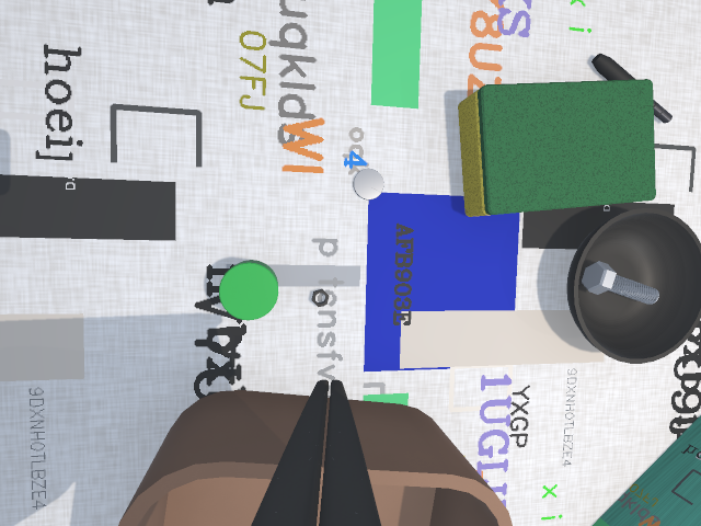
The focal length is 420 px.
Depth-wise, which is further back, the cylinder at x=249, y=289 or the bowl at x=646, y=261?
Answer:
The bowl
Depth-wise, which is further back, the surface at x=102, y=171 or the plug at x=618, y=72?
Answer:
The plug at x=618, y=72
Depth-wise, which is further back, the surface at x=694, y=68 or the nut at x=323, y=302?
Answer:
The surface at x=694, y=68
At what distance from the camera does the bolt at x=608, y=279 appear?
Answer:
27.1cm
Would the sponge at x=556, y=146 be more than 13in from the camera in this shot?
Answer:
No
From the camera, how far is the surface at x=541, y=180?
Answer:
24.7cm
